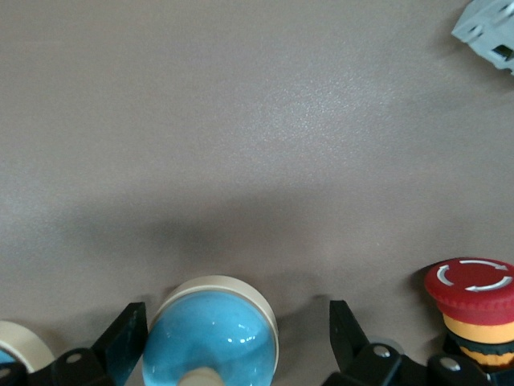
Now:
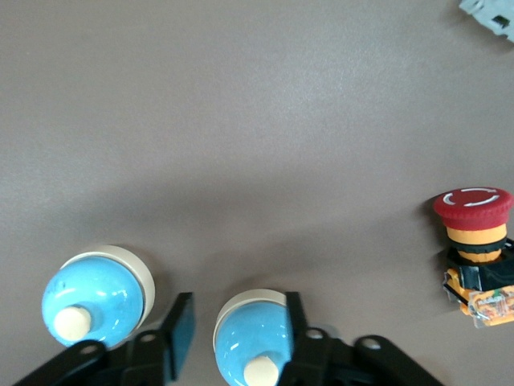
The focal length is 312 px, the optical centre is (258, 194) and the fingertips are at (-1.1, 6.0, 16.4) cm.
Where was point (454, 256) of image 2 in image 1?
[453, 350]
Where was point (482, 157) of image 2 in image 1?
[485, 219]
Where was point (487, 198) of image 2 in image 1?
[496, 280]
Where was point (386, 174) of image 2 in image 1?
[364, 237]
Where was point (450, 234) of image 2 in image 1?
[447, 323]
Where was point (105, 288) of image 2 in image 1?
out of view
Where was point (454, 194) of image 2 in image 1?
[452, 267]
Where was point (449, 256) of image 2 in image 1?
[446, 348]
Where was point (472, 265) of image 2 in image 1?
[480, 368]
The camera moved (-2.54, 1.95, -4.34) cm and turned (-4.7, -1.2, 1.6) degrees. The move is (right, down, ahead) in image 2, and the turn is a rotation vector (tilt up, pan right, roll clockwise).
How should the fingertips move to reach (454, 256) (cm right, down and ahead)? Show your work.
Same point in image 1: (453, 350)
Lens distortion: small
With the camera's turn undone = (453, 350) rotated by (4.7, 1.2, -1.6) degrees = (459, 316)
Disparity in y = 316 - 256 = 60 px
Pixels from centre = 316 - 194 = 122 px
Depth = (focal length * move down - pixels from centre * move ahead) / disparity = (312 * 1.95 - 122 * (-4.34)) / 60 = (608.4 - (-529.48)) / 60 = 1137.88 / 60 = 19.0 cm
Right of the camera ≈ 12.1 cm
Down from the camera ≈ 3.9 cm
Offset = (right, down, depth) - fingertips = (12.1, 3.9, 19.0) - (-1.1, 6.0, 16.4) = (13.2, -2.1, 2.6) cm
Between the fingers? no
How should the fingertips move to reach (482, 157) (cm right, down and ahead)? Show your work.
Same point in image 1: (485, 219)
Lens distortion: small
With the camera's turn undone = (485, 219) rotated by (4.7, 1.2, -1.6) degrees = (495, 187)
Disparity in y = 187 - 157 = 30 px
Pixels from centre = 187 - 194 = -7 px
Depth = (focal length * move down - pixels from centre * move ahead) / disparity = (312 * 1.95 - (-7) * (-4.34)) / 30 = (608.4 - 30.38) / 30 = 578.02 / 30 = 19.3 cm
Right of the camera = (x - centre x) * depth / focal length = (482 - 258) * 19.3 / 312 = 13.9 cm
Down from the camera = (y - centre y) * depth / focal length = (157 - 194) * 19.3 / 312 = -2.3 cm
Offset = (right, down, depth) - fingertips = (13.9, -2.3, 19.3) - (-1.1, 6.0, 16.4) = (15.0, -8.3, 2.9) cm
Between the fingers? no
